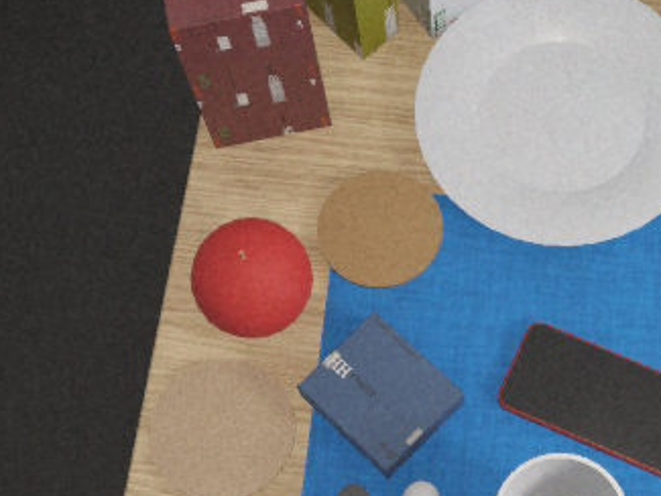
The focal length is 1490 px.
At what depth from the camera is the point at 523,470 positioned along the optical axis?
36.95 inches

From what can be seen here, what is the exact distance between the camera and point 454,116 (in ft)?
3.636

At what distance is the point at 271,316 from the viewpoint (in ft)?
3.340

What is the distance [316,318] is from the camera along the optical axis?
1074 mm

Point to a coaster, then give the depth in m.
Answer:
(379,228), 1.088 m

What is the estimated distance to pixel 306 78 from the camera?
3.458ft

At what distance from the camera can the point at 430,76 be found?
1118mm

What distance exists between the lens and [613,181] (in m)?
1.082

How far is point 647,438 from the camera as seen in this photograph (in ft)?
3.304
